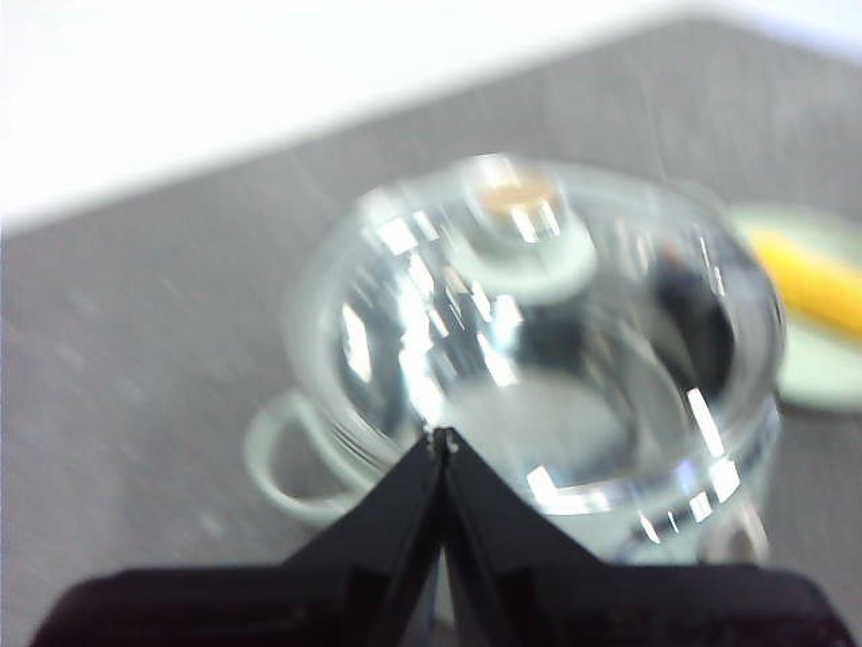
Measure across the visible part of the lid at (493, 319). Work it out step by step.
Actual size ≈ 23.5 cm
Endpoints: (303, 279), (773, 378)
Size in pixels = √((773 - 303)² + (378 - 279)²) = 480 px
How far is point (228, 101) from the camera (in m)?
0.749
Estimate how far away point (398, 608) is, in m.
0.079
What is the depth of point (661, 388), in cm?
36.9
